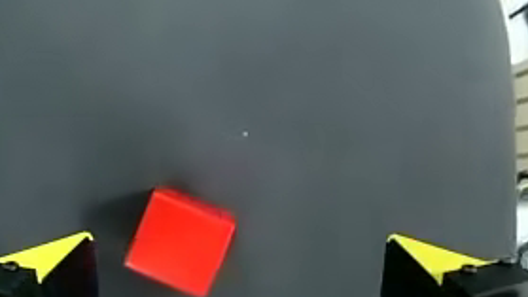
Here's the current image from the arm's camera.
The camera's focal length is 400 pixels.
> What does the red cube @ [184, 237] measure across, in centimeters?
Close to 3.1 cm.
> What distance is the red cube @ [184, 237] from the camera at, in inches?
Maybe 5.2 in.
